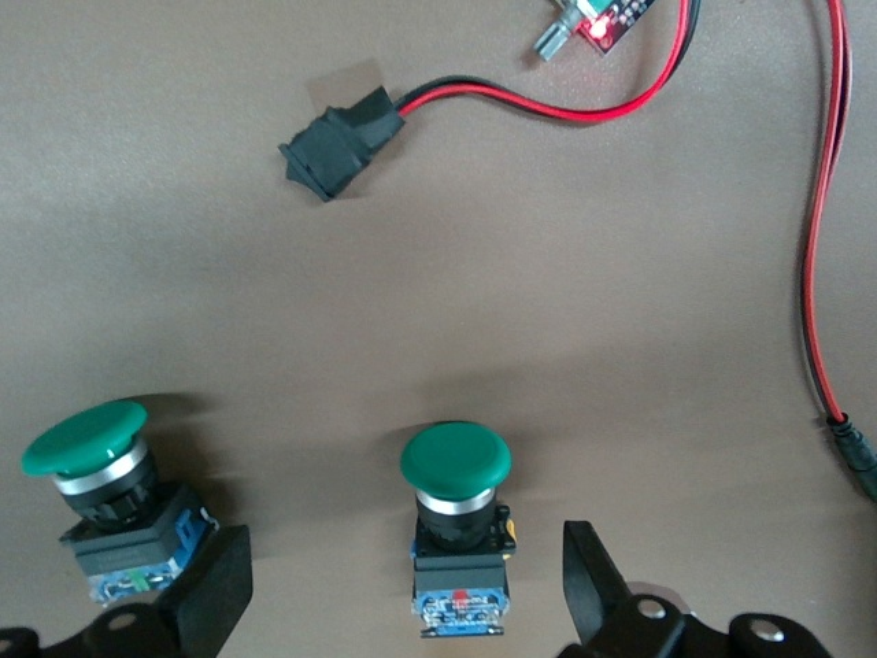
[INFO] Wrist-cam up/down from the gripper axis toward the green button seen at (455, 459): up
[INFO] the green-capped button seen at (87, 442) offset left or right of the jaws: left 110 mm
[INFO] the green button seen at (455, 459) L-R distance from jaws: right 15 mm
[INFO] the green button seen at (455, 459) forward distance from tips along the tool axis: 20 mm
